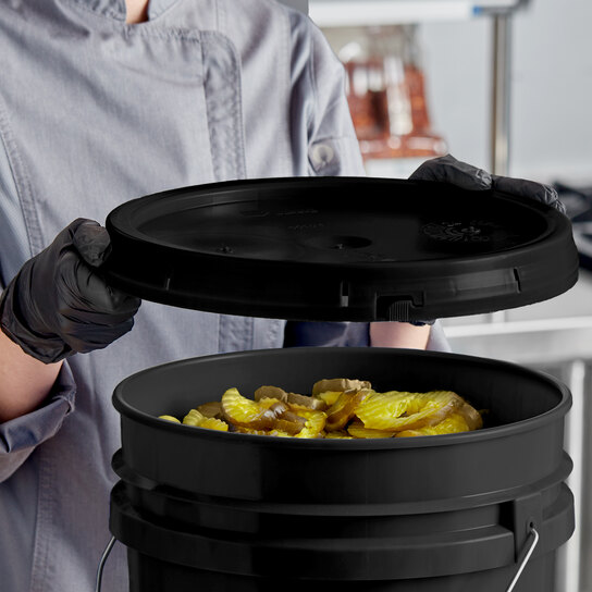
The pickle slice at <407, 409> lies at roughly 117.5cm from the camera.
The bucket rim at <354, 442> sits 101.6cm from the camera.
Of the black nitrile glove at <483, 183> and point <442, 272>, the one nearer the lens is point <442, 272>.
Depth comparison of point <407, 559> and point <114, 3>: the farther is point <114, 3>.
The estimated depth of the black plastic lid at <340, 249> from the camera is 109.7cm.
